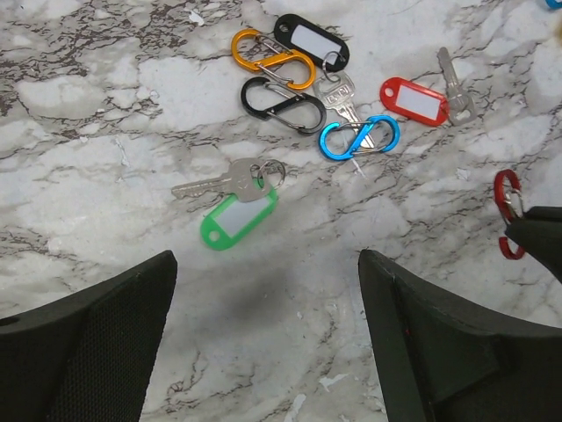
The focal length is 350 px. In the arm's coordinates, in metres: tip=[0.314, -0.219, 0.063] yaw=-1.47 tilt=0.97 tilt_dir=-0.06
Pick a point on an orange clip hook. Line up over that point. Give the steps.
Orange clip hook: pixel (272, 58)
Going straight down, the gripper lands at: (251, 255)
Offset right in the picture: about 0.010 m
Offset up in the picture: about 0.113 m
Picture right, in the arm's axes = (cos(yaw), sin(yaw)) = (cos(-1.47), sin(-1.47)) = (0.101, -0.995)
Picture up, in the arm's axes = (-sin(yaw), cos(yaw)) = (0.995, 0.101)
Move = offset right * picture right + offset up * picture up = 0.010 * (0.101, -0.995) + 0.113 * (0.995, 0.101) = (0.113, 0.001) m
New position = tip + move = (0.314, -0.219) + (0.113, 0.001) = (0.427, -0.218) m
Length of the move = sqrt(0.113^2 + 0.001^2) = 0.113 m
Lined up before the move (within 0.02 m)? 0.113 >= 0.02, so no
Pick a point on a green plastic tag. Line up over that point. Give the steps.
Green plastic tag: pixel (237, 220)
Going straight down, the gripper lands at: (251, 255)
Offset right in the picture: about -0.009 m
Offset up in the picture: about 0.019 m
Picture right, in the arm's axes = (cos(yaw), sin(yaw)) = (cos(-1.47), sin(-1.47)) = (0.101, -0.995)
Picture up, in the arm's axes = (-sin(yaw), cos(yaw)) = (0.995, 0.101)
Move = offset right * picture right + offset up * picture up = -0.009 * (0.101, -0.995) + 0.019 * (0.995, 0.101) = (0.018, 0.011) m
New position = tip + move = (0.314, -0.219) + (0.018, 0.011) = (0.332, -0.208) m
Length of the move = sqrt(0.018^2 + 0.011^2) = 0.021 m
Lined up before the move (within 0.02 m)? 0.021 >= 0.02, so no
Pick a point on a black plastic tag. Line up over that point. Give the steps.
Black plastic tag: pixel (312, 40)
Going straight down, the gripper lands at: (251, 255)
Offset right in the picture: about 0.034 m
Offset up in the picture: about 0.127 m
Picture right, in the arm's axes = (cos(yaw), sin(yaw)) = (cos(-1.47), sin(-1.47)) = (0.101, -0.995)
Picture up, in the arm's axes = (-sin(yaw), cos(yaw)) = (0.995, 0.101)
Move = offset right * picture right + offset up * picture up = 0.034 * (0.101, -0.995) + 0.127 * (0.995, 0.101) = (0.130, -0.021) m
New position = tip + move = (0.314, -0.219) + (0.130, -0.021) = (0.444, -0.240) m
Length of the move = sqrt(0.130^2 + (-0.021)^2) = 0.132 m
Lined up before the move (within 0.02 m)? 0.132 >= 0.02, so no
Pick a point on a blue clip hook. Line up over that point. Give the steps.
Blue clip hook: pixel (357, 139)
Going straight down, the gripper lands at: (251, 255)
Offset right in the picture: about 0.062 m
Offset up in the picture: about 0.068 m
Picture right, in the arm's axes = (cos(yaw), sin(yaw)) = (cos(-1.47), sin(-1.47)) = (0.101, -0.995)
Picture up, in the arm's axes = (-sin(yaw), cos(yaw)) = (0.995, 0.101)
Move = offset right * picture right + offset up * picture up = 0.062 * (0.101, -0.995) + 0.068 * (0.995, 0.101) = (0.074, -0.055) m
New position = tip + move = (0.314, -0.219) + (0.074, -0.055) = (0.388, -0.274) m
Length of the move = sqrt(0.074^2 + (-0.055)^2) = 0.092 m
Lined up before the move (within 0.02 m)? 0.092 >= 0.02, so no
